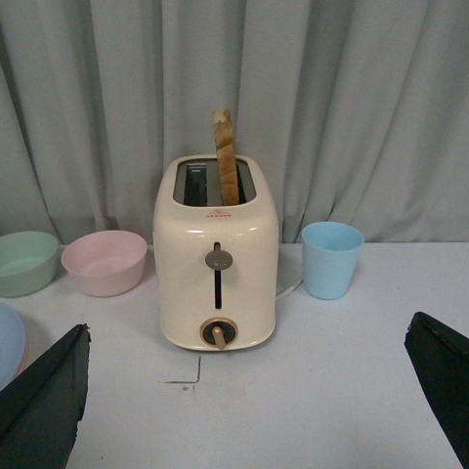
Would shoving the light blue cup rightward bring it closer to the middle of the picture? No.
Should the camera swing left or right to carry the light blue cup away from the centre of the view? Left.
